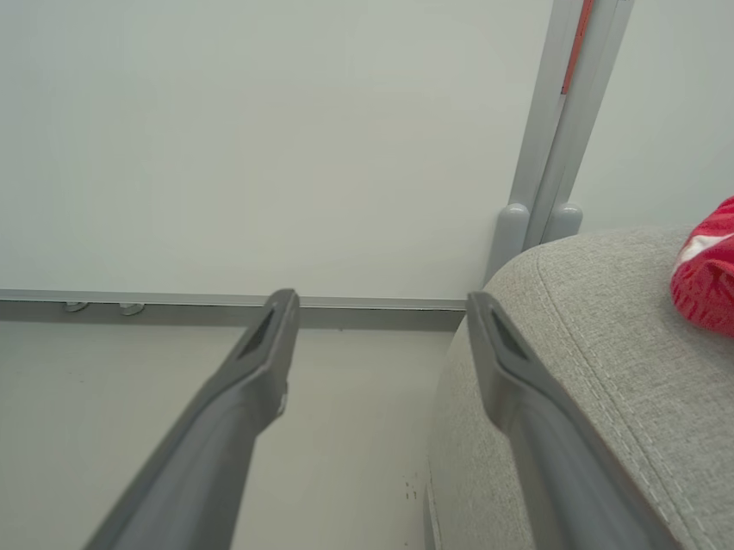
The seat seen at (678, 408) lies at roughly 165 mm from the camera.
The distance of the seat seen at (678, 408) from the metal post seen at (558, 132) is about 450 mm.
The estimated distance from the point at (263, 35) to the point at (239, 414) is 498 mm.
